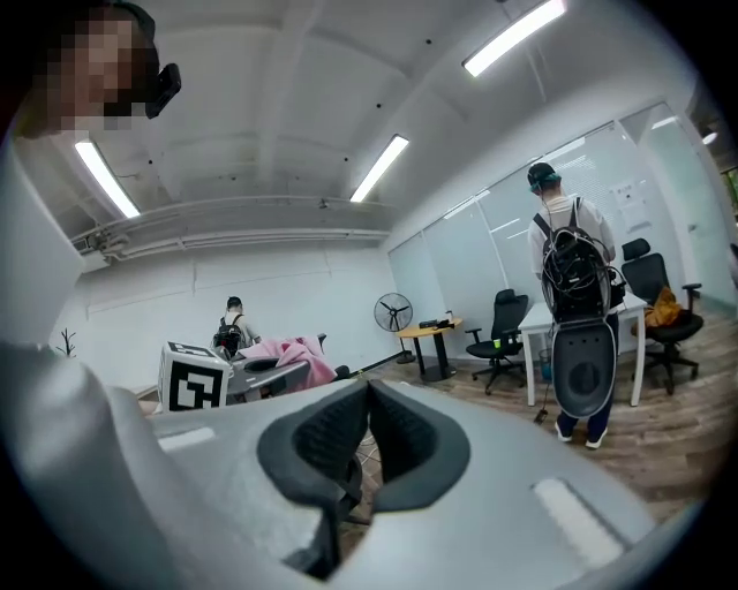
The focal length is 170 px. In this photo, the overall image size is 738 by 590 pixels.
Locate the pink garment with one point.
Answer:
(291, 350)

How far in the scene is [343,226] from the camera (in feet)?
12.489

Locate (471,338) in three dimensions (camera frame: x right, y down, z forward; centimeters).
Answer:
(165.7, 73.4, 258.8)

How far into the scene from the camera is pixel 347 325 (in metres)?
3.528

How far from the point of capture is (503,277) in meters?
2.055

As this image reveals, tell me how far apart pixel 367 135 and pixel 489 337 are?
12.260 ft

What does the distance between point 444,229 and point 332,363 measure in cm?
319.6

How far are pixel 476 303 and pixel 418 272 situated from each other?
1.308 meters

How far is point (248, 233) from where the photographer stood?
2378 mm

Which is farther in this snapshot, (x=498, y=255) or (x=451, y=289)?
(x=451, y=289)

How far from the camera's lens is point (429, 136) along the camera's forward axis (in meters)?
2.287

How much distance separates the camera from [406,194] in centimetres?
328.2

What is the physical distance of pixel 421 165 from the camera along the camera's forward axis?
2.789 meters

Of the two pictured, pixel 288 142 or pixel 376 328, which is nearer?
pixel 288 142

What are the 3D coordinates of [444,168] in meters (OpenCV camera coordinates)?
(1.267, -2.133, 2.468)

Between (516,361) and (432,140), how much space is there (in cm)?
380.7

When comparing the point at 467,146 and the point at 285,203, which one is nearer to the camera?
the point at 467,146

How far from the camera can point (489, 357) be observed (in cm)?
162.9
